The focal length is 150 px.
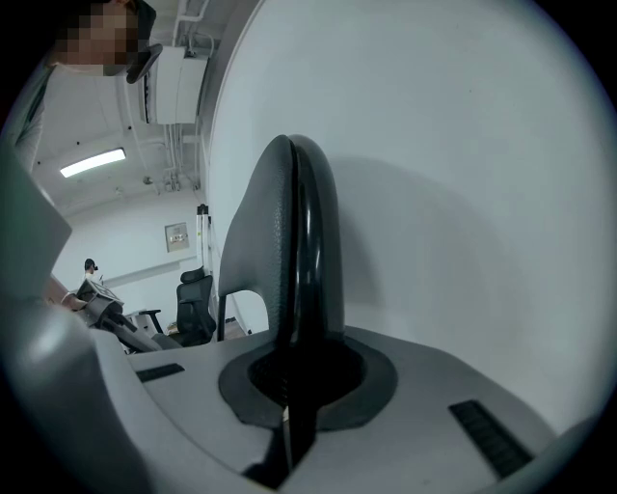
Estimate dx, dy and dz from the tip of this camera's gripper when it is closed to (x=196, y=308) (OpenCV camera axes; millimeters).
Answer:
(-909, 431, 832)

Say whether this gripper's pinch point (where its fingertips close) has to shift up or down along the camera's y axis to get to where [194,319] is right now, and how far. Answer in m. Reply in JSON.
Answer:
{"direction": "down", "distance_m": 0.691}

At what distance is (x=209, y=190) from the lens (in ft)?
5.168

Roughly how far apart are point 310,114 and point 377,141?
0.141 meters

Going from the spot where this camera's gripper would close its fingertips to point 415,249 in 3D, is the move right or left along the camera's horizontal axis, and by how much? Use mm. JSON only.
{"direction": "right", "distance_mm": 120}

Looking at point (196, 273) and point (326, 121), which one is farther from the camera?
point (196, 273)

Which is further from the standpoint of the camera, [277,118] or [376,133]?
[277,118]

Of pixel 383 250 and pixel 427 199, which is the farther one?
pixel 383 250

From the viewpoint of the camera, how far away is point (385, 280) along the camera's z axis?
17.5 centimetres

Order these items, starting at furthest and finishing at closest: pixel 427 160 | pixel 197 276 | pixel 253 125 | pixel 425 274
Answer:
1. pixel 197 276
2. pixel 253 125
3. pixel 425 274
4. pixel 427 160

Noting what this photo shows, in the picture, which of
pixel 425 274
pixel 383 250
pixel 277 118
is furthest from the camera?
pixel 277 118

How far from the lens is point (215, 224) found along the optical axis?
64.06 inches

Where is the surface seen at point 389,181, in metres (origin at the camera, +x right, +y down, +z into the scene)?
(0.087, -0.073, 0.142)

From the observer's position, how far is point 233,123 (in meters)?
0.512

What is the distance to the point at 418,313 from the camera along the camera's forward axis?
145 millimetres

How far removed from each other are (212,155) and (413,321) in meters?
1.730

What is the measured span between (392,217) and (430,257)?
5.9cm

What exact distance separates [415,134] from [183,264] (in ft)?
10.940

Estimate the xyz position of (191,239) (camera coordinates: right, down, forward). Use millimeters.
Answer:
(-2313, -154, 2358)

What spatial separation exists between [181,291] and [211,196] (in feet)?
3.835

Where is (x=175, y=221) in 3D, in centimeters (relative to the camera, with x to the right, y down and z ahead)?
(-265.1, -51.7, 223.7)

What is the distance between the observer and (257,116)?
0.334 metres

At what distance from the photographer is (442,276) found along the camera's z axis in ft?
0.389

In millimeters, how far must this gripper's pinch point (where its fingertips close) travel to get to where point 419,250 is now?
136

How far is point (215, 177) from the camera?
1.060 meters

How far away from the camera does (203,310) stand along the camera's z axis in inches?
41.95

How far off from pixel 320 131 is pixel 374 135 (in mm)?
96
